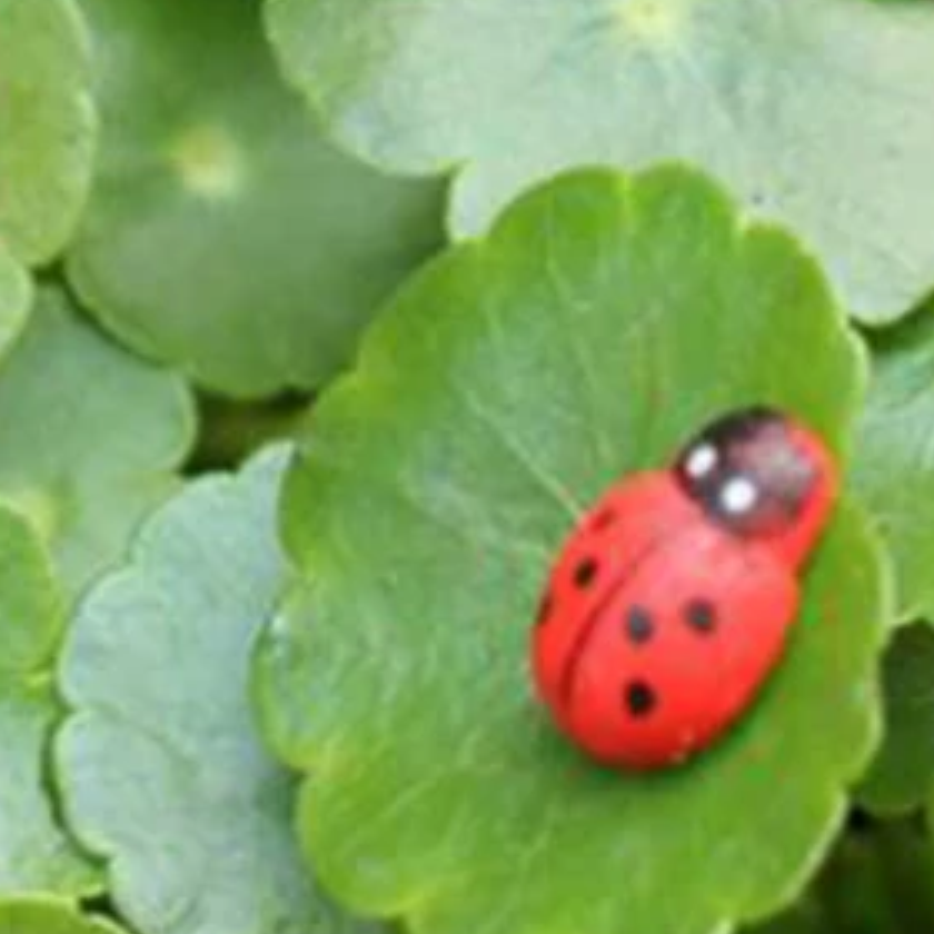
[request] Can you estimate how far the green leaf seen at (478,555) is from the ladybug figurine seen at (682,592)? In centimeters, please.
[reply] about 1.4 cm
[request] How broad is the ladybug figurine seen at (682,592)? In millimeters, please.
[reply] about 8 mm
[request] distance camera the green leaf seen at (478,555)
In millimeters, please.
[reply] about 222 mm
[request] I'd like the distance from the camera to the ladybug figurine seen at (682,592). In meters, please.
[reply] about 0.210 m
